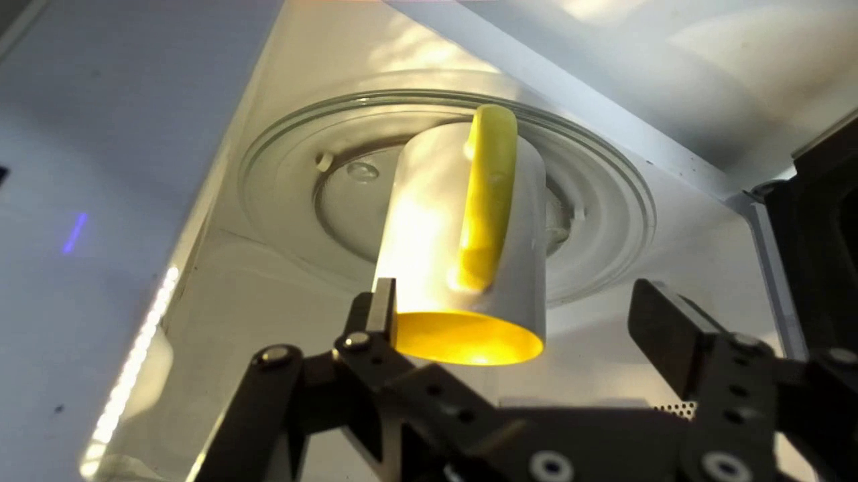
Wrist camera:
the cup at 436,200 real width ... 7.6 centimetres
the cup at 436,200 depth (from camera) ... 20.1 centimetres
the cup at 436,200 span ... 12.5 centimetres
